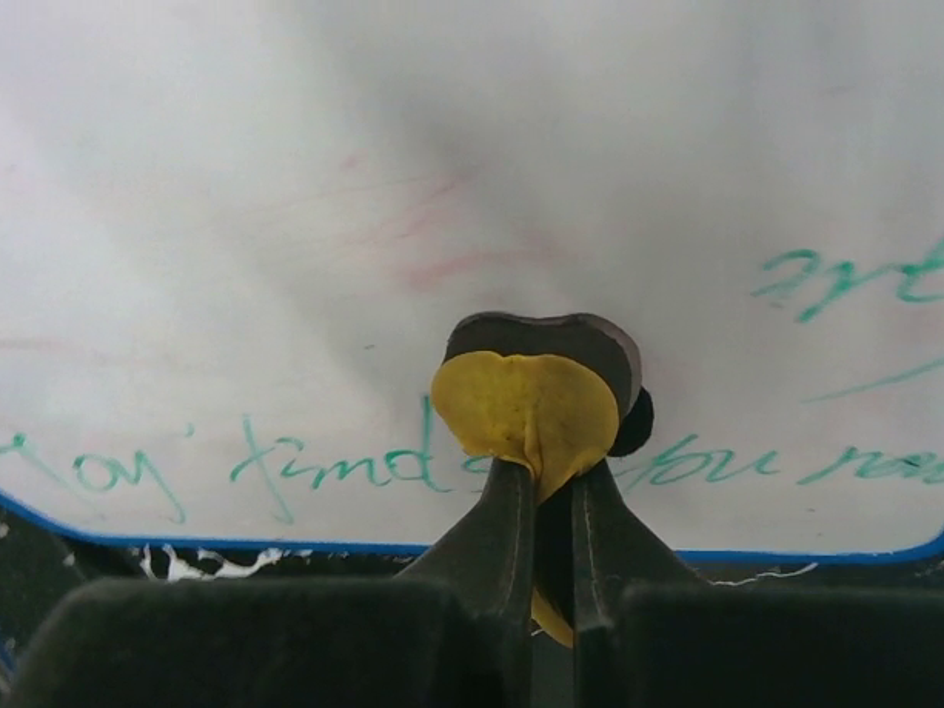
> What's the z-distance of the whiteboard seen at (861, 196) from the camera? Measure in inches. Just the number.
6.7
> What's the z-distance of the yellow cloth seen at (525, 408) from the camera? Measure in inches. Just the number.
4.6
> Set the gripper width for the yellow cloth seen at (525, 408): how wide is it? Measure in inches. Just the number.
1.2
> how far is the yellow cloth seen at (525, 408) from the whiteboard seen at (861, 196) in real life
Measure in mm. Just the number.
111
